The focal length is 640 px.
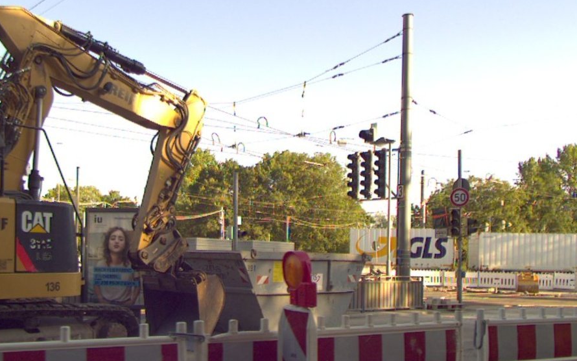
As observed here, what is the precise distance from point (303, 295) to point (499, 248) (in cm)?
4773

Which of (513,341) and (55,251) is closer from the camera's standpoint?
(513,341)

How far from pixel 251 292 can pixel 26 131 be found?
182 inches

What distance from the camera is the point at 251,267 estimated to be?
35.4 feet

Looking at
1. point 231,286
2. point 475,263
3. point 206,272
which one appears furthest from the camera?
point 475,263

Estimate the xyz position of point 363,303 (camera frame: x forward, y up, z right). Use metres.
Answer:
(17.90, -3.30, 2.05)

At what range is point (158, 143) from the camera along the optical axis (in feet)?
32.3

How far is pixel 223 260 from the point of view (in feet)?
35.7

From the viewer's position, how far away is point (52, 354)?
289 inches

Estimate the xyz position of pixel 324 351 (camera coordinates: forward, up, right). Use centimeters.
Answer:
(385, -100, 22)

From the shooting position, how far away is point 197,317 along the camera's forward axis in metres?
9.49

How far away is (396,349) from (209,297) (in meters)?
5.86

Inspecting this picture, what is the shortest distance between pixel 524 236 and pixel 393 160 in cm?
3303

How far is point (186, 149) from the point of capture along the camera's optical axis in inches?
405

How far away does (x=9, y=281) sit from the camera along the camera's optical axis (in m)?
6.86

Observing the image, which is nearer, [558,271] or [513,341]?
[513,341]

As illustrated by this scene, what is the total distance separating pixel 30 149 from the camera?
8.17 m

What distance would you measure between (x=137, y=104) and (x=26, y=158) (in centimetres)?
184

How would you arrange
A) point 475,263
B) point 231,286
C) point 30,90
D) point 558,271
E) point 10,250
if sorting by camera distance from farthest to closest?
point 475,263 → point 558,271 → point 231,286 → point 30,90 → point 10,250

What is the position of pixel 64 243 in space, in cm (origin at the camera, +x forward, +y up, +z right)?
(743, -72, -271)

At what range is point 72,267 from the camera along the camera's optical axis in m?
7.52

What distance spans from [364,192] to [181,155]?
34.2 ft

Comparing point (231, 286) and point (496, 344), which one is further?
point (231, 286)
